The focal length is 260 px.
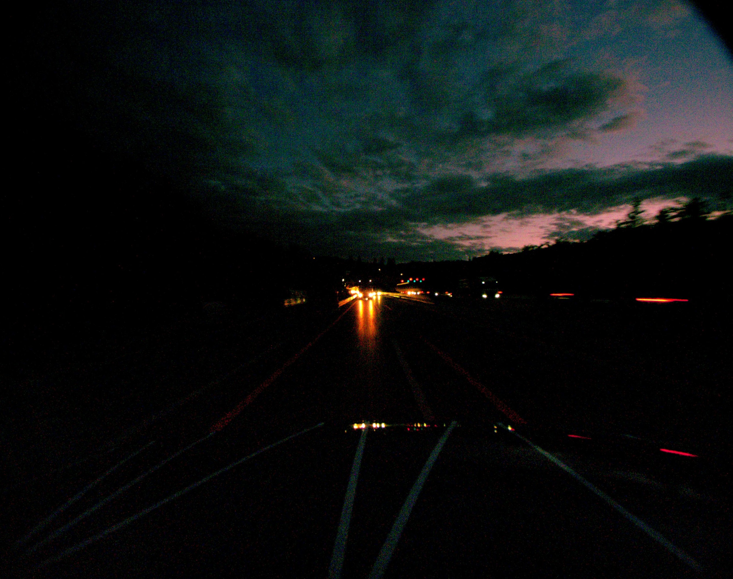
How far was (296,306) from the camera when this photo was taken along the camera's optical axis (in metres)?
30.5

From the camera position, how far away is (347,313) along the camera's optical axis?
18.9 meters

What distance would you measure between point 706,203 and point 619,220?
13.5 m

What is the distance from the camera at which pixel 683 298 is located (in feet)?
57.5

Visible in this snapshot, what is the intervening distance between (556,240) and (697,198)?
2638cm

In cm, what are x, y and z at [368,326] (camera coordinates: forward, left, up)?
(1182, -2, -158)

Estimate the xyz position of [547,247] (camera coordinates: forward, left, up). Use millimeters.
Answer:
(68877, -48129, 12101)

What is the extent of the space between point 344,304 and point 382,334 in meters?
19.8

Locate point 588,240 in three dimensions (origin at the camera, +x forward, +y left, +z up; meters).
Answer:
(57.21, -48.98, 11.61)

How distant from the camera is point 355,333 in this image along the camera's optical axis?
10041mm

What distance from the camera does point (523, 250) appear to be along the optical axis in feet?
237

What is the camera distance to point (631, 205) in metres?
44.3

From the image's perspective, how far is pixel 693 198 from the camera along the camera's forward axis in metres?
36.9

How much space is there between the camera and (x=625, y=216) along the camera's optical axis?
46194 mm

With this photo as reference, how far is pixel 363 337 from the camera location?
29.8ft
